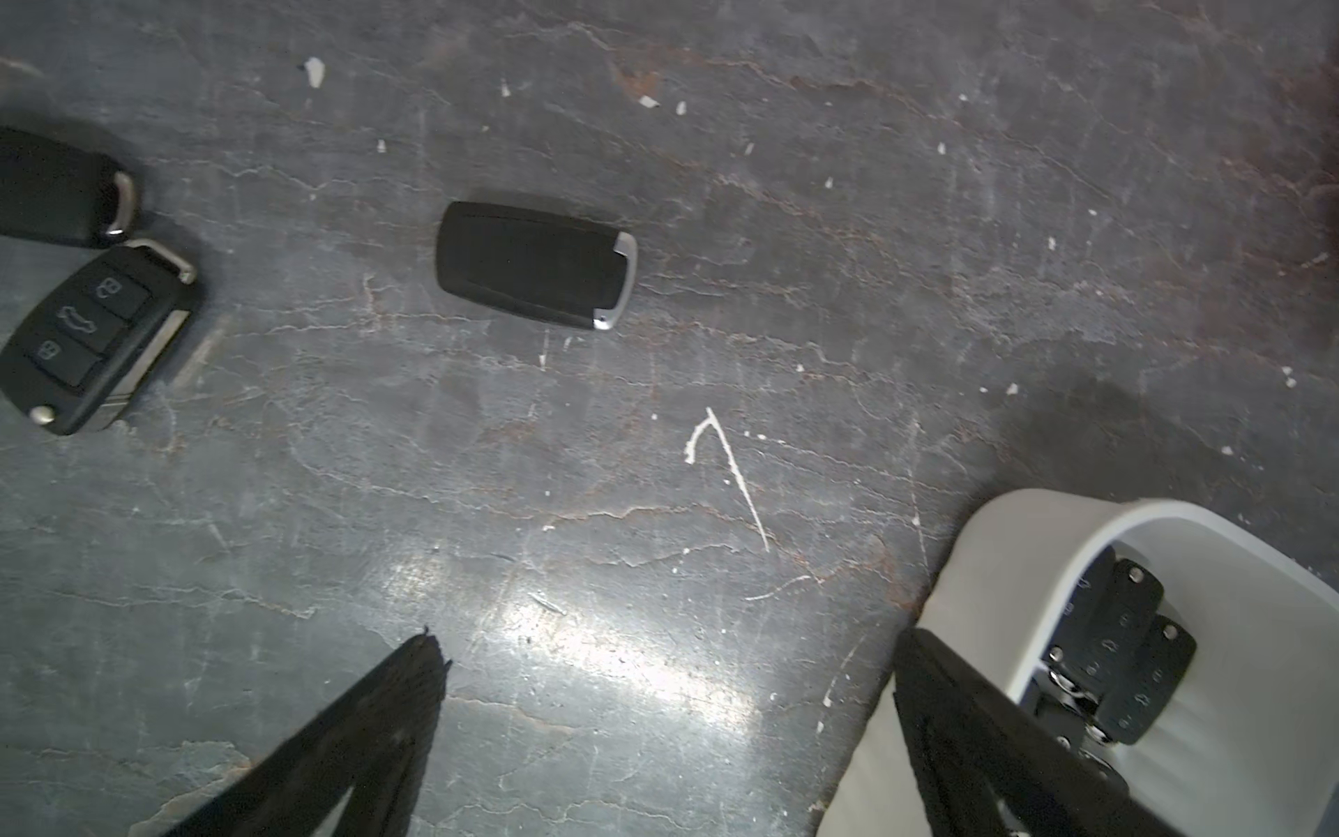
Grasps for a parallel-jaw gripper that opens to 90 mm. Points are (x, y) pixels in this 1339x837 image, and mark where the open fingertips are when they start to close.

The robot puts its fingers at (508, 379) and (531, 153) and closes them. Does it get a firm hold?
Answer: Yes

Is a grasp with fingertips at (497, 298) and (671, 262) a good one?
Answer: No

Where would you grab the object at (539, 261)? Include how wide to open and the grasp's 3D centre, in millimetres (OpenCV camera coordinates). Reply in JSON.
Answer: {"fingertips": [[529, 349], [551, 190]], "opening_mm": 62, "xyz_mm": [-53, -50, 194]}

